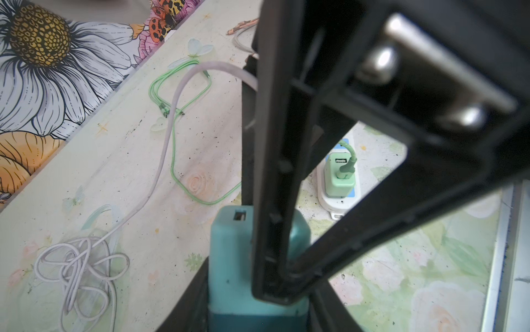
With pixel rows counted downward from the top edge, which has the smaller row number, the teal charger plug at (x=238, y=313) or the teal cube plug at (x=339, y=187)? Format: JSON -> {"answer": "the teal cube plug"}
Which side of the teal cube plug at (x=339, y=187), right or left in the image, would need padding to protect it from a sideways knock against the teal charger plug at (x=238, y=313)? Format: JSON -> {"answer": "left"}
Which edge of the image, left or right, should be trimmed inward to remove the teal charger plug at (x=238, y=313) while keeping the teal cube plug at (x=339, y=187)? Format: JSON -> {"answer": "left"}
